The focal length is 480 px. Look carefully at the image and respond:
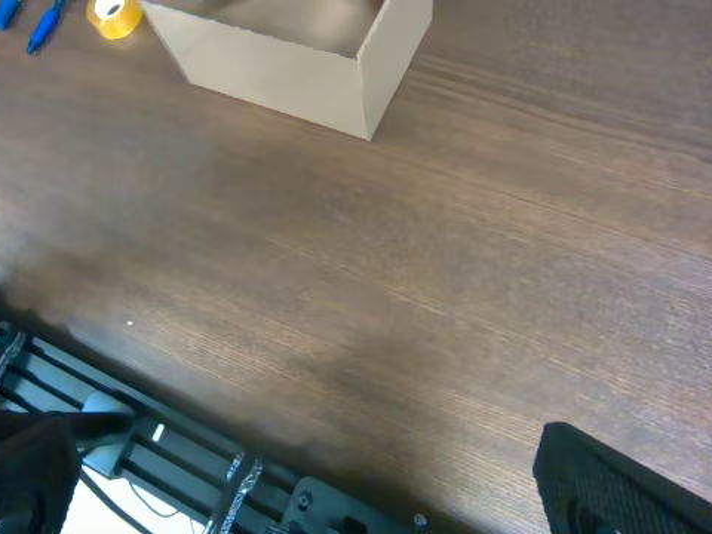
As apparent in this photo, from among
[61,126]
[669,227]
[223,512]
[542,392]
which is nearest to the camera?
[223,512]

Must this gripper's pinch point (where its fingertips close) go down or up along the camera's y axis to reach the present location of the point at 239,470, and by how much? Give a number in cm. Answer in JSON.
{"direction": "down", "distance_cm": 10.8}

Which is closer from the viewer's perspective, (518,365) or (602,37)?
(518,365)

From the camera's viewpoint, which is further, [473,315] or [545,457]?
[473,315]

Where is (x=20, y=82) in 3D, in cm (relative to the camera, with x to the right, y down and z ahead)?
(-36.6, -20.2, 48.6)

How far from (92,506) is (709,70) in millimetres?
584

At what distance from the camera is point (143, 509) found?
0.347 m

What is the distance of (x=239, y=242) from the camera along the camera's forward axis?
0.401 meters

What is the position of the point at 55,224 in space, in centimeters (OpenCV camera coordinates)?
(-28.5, -4.0, 42.9)

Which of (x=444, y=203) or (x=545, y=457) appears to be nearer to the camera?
(x=545, y=457)

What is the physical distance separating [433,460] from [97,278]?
1.040 ft

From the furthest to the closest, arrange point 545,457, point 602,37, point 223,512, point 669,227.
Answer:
point 602,37 > point 669,227 > point 223,512 > point 545,457

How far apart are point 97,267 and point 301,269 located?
7.46 inches

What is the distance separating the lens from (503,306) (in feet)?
1.187

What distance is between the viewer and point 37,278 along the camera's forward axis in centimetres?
41.5

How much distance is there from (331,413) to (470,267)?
15.0 centimetres

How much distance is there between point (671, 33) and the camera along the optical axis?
409mm

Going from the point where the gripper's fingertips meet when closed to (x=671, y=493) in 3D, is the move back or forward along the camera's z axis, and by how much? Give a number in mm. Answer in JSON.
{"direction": "back", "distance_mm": 25}

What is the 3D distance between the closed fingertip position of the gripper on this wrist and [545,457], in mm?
46

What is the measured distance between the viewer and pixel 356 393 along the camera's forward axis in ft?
1.167

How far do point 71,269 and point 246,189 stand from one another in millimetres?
177

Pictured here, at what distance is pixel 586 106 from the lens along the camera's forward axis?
40.0 centimetres

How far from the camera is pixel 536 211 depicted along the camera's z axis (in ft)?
1.245

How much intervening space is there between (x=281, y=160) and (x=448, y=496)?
292mm

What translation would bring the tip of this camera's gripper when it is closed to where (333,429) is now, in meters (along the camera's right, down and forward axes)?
(-0.008, 0.084, 0.256)

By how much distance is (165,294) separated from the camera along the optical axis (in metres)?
0.396

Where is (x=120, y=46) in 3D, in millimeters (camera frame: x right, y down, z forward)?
(-247, -232, 481)
